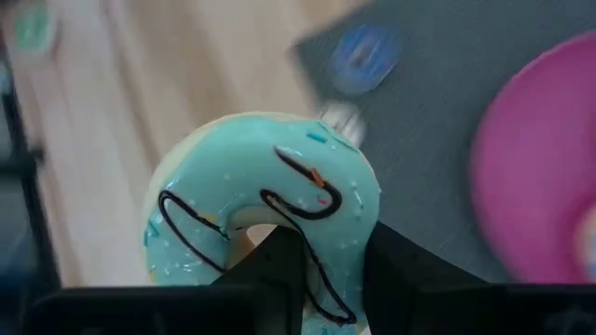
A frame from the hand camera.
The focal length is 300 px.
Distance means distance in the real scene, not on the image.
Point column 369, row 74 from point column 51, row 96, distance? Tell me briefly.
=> About 33.2 centimeters, straight-line.
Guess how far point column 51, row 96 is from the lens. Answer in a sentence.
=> It's roughly 32.4 centimeters from the lens.
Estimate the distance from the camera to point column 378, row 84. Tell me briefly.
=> Maybe 24.9 centimeters.
